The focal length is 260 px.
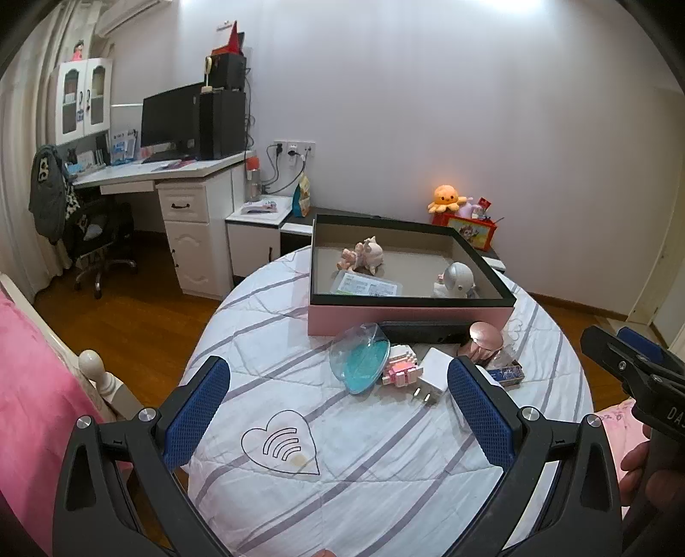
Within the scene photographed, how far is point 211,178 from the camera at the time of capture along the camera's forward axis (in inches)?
40.54

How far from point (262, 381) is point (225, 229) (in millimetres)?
1185

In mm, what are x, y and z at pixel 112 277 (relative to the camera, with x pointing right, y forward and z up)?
(-1601, 1387, 30)

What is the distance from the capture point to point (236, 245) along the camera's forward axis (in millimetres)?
1311

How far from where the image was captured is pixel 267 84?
114.3cm

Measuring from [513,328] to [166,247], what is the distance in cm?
217.2

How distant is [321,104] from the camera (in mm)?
1194

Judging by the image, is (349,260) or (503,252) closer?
(349,260)

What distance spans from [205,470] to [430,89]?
1.601 meters

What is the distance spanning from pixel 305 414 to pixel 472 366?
0.173 metres

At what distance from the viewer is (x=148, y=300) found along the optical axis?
4.201 feet

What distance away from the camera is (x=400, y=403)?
235 millimetres

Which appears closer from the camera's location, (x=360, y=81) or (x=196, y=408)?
(x=196, y=408)

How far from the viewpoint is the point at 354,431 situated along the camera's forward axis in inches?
8.19

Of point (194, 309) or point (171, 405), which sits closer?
point (171, 405)

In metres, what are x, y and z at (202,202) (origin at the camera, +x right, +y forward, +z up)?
(-0.594, 1.030, 0.353)

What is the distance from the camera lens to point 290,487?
0.520ft

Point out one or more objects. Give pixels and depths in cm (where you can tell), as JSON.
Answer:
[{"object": "pink block toy", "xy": [400, 366], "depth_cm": 24.4}, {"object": "teal dish", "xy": [362, 364], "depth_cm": 25.2}, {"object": "pig figurine", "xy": [368, 253], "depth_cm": 40.4}, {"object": "pink bed", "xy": [39, 407]}, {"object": "white striped cloth", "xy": [343, 471], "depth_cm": 17.5}, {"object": "monitor", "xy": [171, 116], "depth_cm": 112.1}]
